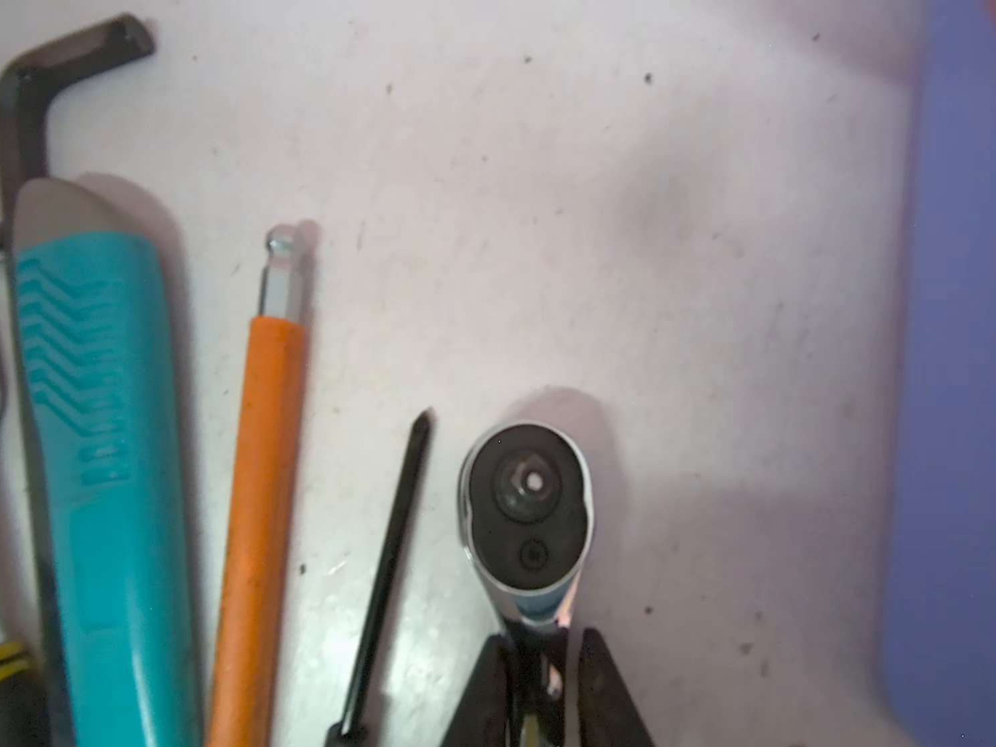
If arms enter from the left and right edges of the photo and the nearer arm always does the grasp, should the left arm take the orange hex key @ (259, 519)? Format: JSON Answer: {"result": "yes"}
To drag the orange hex key @ (259, 519) toward the centre of the photo, which way should it be pulled, left or right? Format: JSON Answer: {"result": "right"}
